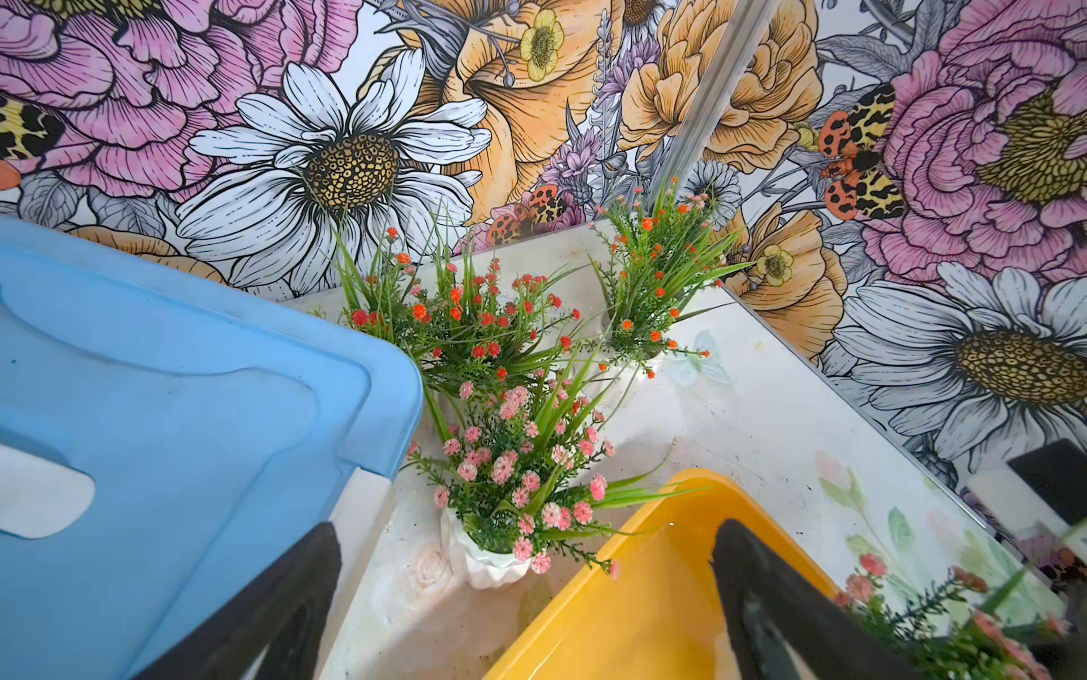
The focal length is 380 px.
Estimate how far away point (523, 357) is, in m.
0.310
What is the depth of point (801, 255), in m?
0.612
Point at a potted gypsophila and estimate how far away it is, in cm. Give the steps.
Pixel: (670, 249)
Endpoints: (619, 363), (698, 196)
Span in pixels = sqrt((698 - 619)^2 + (363 - 196)^2) = 185 px
Physical span: about 21.3 cm
Depth = focal length * physical span / span in pixels = 380 * 21.3 / 185 = 43.8 cm
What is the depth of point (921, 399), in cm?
54.1
